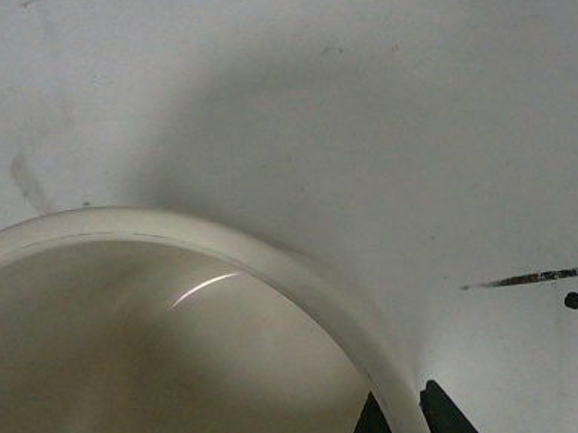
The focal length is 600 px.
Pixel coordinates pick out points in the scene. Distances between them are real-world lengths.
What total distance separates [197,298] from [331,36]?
0.082 m

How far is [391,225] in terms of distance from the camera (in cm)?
16.3

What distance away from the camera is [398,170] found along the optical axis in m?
0.164

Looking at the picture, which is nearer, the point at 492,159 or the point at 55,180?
the point at 492,159

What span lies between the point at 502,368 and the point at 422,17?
9.9 centimetres

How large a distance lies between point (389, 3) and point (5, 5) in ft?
0.378

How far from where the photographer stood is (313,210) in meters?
0.167

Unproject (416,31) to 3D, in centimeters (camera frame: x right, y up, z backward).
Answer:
(3.5, 5.1, -16.6)

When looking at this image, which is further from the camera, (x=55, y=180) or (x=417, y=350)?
(x=55, y=180)

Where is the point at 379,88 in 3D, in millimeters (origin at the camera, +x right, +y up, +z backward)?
(25, 35, -166)

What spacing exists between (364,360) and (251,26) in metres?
0.123

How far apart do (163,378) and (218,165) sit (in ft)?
0.200

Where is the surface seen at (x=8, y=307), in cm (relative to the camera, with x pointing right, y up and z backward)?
(-4.5, -1.5, -9.7)

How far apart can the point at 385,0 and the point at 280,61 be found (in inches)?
1.32

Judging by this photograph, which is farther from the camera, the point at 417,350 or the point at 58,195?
the point at 58,195

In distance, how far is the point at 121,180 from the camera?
178 millimetres

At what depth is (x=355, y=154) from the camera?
0.545 ft

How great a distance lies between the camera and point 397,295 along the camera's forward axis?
0.161 meters

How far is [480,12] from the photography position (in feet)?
0.534

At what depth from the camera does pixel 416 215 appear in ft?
0.531

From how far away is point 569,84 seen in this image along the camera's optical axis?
0.157 metres
